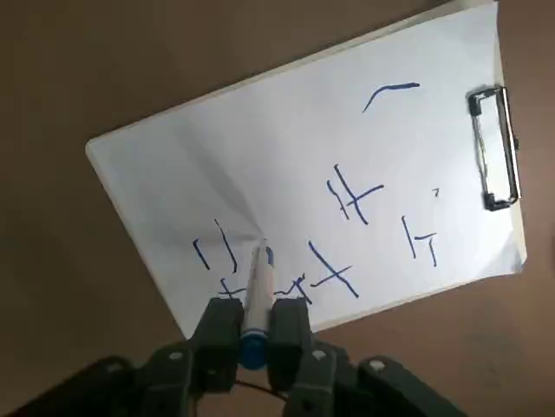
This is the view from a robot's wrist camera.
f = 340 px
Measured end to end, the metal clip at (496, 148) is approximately 4 inches.
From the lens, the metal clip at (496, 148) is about 10 inches away.
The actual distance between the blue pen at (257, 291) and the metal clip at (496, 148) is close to 9 inches.
